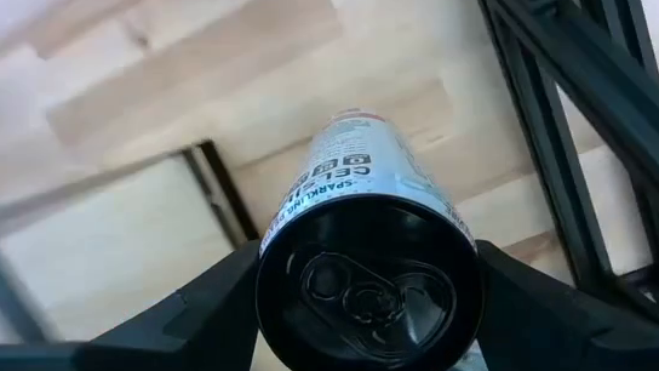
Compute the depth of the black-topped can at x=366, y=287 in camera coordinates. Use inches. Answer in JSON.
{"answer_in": 3.7}
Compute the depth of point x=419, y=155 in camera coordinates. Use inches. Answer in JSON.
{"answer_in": 11.0}
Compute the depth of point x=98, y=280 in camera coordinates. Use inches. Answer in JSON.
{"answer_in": 10.3}
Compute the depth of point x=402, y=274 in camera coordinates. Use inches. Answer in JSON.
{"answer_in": 3.7}
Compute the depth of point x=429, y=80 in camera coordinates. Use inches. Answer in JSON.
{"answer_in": 10.5}
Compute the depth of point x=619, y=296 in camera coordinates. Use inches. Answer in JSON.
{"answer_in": 10.2}
